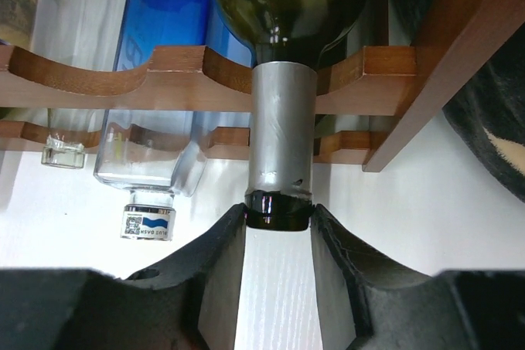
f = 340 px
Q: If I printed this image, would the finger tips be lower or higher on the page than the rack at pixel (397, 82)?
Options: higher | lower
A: lower
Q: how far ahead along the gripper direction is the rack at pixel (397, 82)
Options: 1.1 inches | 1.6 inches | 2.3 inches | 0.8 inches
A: 1.6 inches
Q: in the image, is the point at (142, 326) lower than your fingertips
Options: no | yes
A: yes
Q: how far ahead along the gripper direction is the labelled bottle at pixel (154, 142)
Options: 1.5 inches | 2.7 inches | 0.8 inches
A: 2.7 inches
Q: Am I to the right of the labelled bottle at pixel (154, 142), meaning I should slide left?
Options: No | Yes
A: Yes
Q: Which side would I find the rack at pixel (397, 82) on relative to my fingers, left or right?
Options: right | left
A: right
